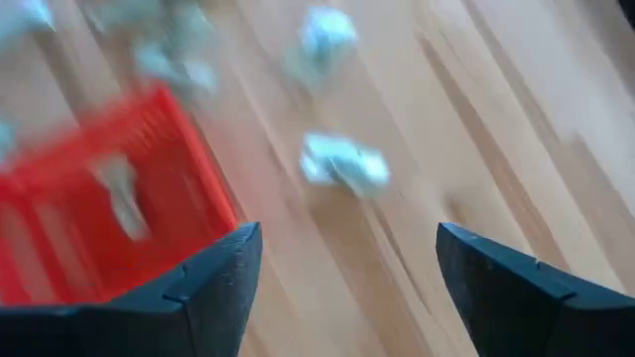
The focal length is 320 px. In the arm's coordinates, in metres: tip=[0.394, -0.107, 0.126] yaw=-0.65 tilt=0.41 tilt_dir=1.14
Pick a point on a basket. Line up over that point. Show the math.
Basket: at (109, 198)
Going straight down, the gripper lands at: (352, 211)
Error right in the image ≈ -0.186 m
Error up in the image ≈ 0.009 m
Image right, in the arm's axes = (cos(yaw), sin(yaw)) = (cos(-0.65), sin(-0.65)) = (0.796, -0.605)
Image up, in the arm's axes = (-sin(yaw), cos(yaw)) = (0.605, 0.796)
Move = error right × image right + error up × image up = -0.186 × (0.796, -0.605) + 0.009 × (0.605, 0.796) = (-0.143, 0.120) m
New position = tip + move = (0.394, -0.107) + (-0.143, 0.120) = (0.251, 0.013) m
Length of the move = √((-0.143)² + 0.120²) = 0.187 m
Lined up before the move (within 0.02 m)? 0.187 ≥ 0.02, so no
